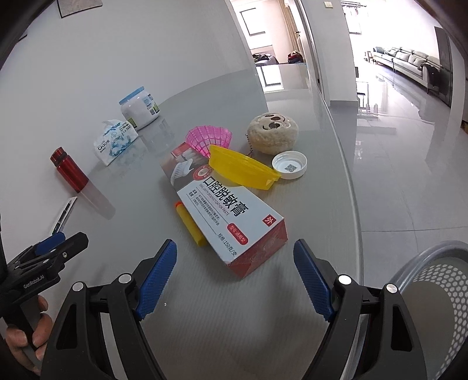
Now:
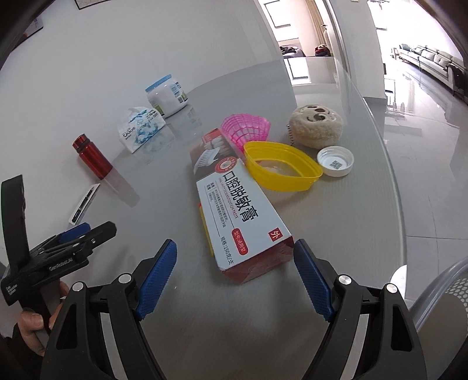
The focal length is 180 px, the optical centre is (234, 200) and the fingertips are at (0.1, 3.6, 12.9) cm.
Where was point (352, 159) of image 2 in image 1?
[306, 161]
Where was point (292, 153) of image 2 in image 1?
[249, 160]
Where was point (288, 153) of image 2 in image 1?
[245, 160]
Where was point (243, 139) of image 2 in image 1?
[206, 149]
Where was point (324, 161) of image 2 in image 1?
[279, 165]
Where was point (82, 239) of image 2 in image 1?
[53, 252]
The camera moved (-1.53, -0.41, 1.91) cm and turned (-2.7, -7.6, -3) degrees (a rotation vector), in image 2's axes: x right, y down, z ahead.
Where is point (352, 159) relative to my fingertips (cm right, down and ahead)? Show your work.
Same point in image 1: (306, 161)
Lens distortion: too large to triangulate
Depth ~ 15.3 cm
Right of the camera ~ 12.2 cm
Down from the camera ~ -4.2 cm
Offset = (right, down, depth) - fingertips = (12.2, -4.2, 15.3) - (0.1, 3.6, 12.9) = (12.1, -7.8, 2.4) cm
If I closed now, would that point be between the fingertips? no
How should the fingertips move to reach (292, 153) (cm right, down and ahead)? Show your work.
Same point in image 1: (249, 160)
Lens distortion: too large to triangulate
Depth ~ 18.3 cm
Right of the camera ~ 6.2 cm
Down from the camera ~ -5.1 cm
Offset = (right, down, depth) - fingertips = (6.2, -5.1, 18.3) - (0.1, 3.6, 12.9) = (6.1, -8.7, 5.4) cm
If I closed now, would that point be between the fingertips? no
